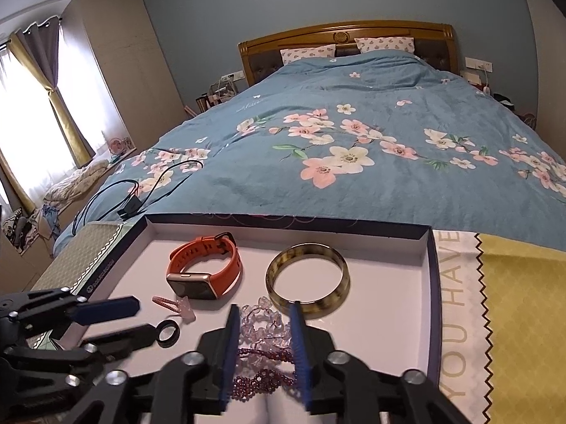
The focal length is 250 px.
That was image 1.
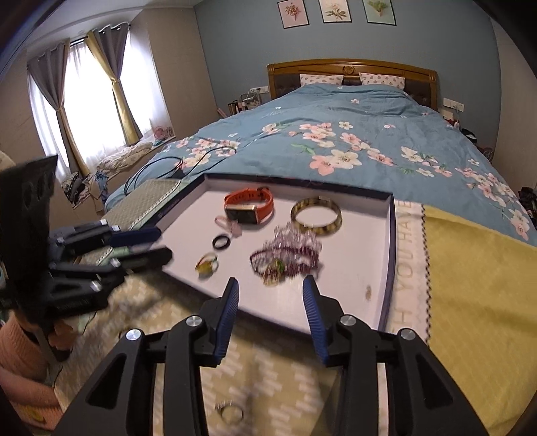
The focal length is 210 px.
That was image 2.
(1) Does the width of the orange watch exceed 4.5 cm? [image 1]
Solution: yes
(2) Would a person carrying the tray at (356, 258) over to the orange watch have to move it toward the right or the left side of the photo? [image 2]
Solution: left
